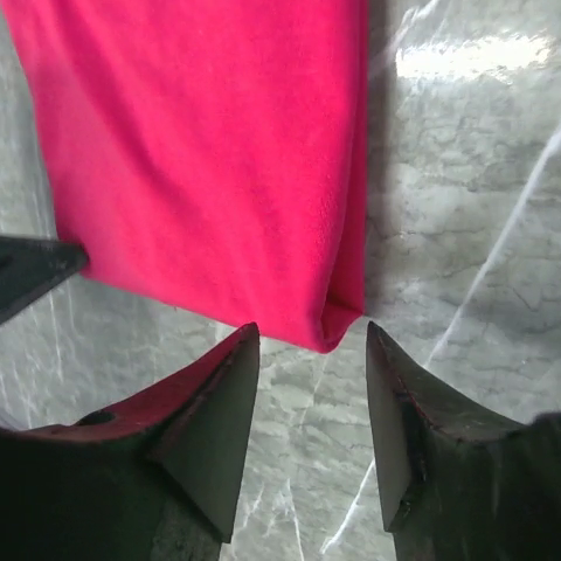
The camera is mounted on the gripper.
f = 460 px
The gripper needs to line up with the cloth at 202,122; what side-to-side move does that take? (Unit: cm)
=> 4.5 cm to the left, more or less.
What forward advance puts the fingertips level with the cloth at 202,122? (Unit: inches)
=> 3.3 in ahead.
